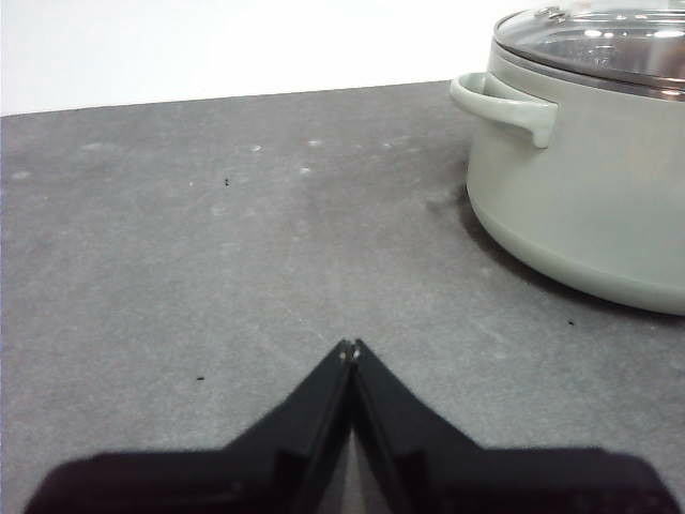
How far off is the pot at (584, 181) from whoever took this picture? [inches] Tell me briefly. The camera is separated from the pot at (584, 181) by 10.1 inches.
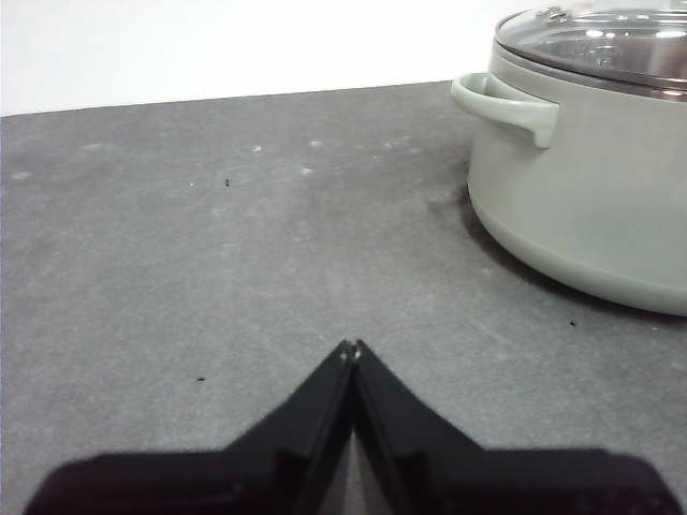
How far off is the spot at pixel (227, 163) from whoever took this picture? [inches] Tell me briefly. The camera is separated from the spot at pixel (227, 163) by 19.8 inches.
